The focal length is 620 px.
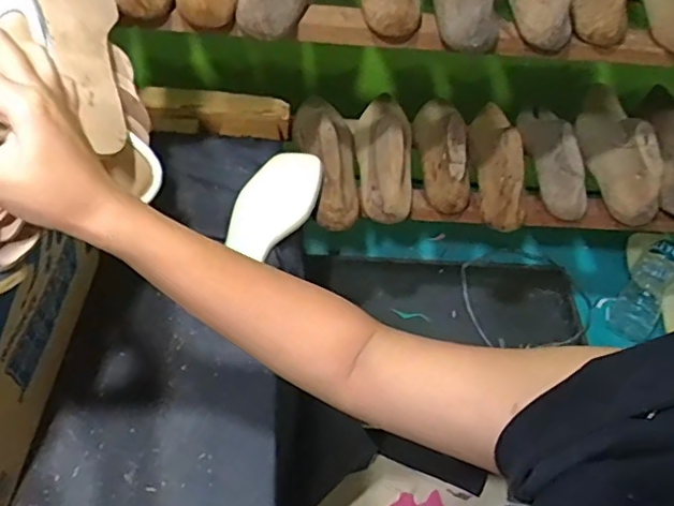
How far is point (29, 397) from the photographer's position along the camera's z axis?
0.491 metres

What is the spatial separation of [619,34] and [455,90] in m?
0.437

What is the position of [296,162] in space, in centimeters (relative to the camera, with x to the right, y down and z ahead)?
(-4.7, -10.6, 71.7)

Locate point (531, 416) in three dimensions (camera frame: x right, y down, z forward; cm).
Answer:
(9.6, 8.1, 30.4)

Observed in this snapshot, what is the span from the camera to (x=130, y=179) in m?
0.507

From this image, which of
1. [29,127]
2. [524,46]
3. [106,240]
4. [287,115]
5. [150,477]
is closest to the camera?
[29,127]

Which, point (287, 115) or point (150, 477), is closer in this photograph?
point (150, 477)

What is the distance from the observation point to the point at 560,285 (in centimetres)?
99.8

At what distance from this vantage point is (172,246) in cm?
37.3

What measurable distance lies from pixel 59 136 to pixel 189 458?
302 mm

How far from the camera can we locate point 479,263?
1.022 metres

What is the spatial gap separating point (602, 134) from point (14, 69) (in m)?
0.709

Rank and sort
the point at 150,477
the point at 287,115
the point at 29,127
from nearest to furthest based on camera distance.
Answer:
the point at 29,127 < the point at 150,477 < the point at 287,115

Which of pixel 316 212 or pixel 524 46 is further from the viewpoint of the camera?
pixel 316 212

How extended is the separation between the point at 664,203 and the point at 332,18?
0.462m

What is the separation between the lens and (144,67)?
100.7cm

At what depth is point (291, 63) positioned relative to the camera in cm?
100.6

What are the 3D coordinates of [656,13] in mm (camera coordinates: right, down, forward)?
(314, -236, 606)

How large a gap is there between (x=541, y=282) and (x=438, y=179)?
1.153ft

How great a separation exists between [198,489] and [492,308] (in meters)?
0.584

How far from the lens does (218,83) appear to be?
3.410 ft

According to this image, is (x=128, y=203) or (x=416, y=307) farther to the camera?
(x=416, y=307)

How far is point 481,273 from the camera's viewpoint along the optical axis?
3.284ft
